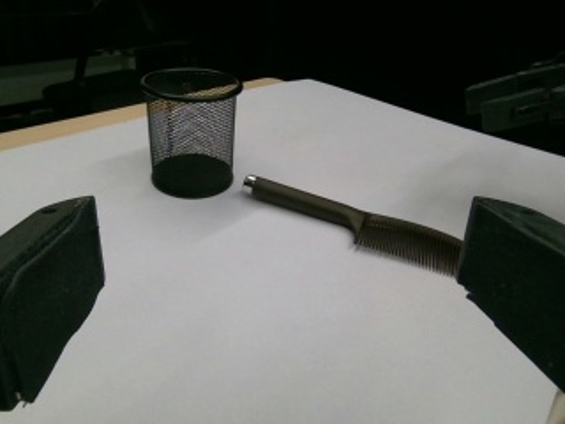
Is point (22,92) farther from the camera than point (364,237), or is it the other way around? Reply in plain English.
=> It would be point (22,92).
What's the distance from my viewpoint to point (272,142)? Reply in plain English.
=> About 48.5 cm from the camera.
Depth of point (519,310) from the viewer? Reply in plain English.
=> Estimated at 8.3 cm.
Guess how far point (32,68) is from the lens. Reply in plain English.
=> Roughly 145.0 cm.
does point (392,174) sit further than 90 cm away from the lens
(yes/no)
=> no
